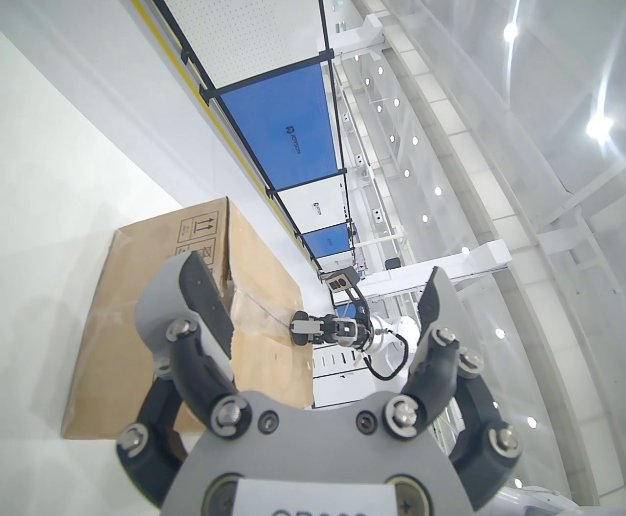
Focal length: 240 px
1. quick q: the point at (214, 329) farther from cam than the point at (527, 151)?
no
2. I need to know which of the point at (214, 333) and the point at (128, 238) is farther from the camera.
point at (128, 238)
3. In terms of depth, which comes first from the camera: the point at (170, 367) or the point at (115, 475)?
point at (170, 367)
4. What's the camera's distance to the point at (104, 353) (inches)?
8.2
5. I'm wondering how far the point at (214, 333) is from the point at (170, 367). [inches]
0.8
